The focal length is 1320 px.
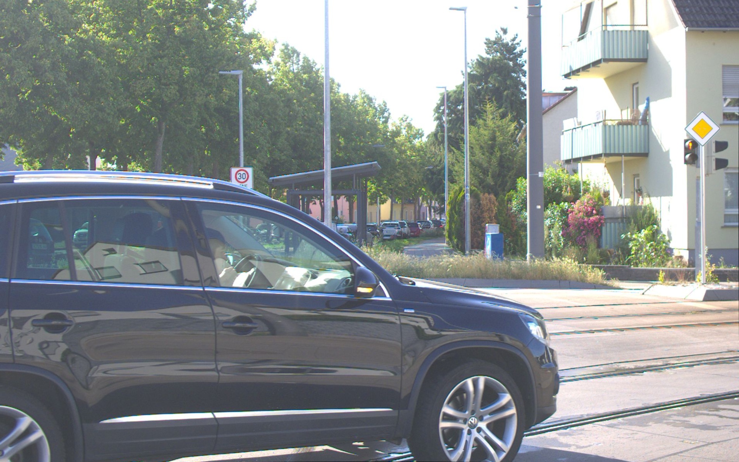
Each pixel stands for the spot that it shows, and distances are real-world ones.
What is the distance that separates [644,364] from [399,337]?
6353 mm

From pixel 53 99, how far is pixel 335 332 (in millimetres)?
39954

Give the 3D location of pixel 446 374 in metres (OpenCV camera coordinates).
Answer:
(0.43, 0.79, 7.08)

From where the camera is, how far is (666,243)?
37.5m

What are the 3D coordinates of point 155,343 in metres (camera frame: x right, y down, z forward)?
(-1.01, 0.55, 6.27)

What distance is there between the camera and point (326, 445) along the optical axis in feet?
22.1

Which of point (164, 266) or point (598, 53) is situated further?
point (598, 53)

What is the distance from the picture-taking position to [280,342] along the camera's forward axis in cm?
653

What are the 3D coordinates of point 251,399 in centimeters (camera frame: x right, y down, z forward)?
(-57, 85, 652)

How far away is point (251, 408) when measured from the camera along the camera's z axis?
6.51 metres

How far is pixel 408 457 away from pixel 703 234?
29.9 m

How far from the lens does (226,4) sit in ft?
200

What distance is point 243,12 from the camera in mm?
60222

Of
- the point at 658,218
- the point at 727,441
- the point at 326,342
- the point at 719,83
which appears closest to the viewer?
the point at 326,342

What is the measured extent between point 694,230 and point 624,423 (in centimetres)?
2737

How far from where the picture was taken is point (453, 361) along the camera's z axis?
7.36m

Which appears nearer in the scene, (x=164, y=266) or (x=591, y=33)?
(x=164, y=266)

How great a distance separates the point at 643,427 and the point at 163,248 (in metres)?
4.18

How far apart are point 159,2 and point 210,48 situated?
269cm

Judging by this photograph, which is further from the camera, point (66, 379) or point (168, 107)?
point (168, 107)

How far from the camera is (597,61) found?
40.0 m

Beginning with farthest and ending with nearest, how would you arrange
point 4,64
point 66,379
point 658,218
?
1. point 4,64
2. point 658,218
3. point 66,379

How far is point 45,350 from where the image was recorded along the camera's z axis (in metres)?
6.09
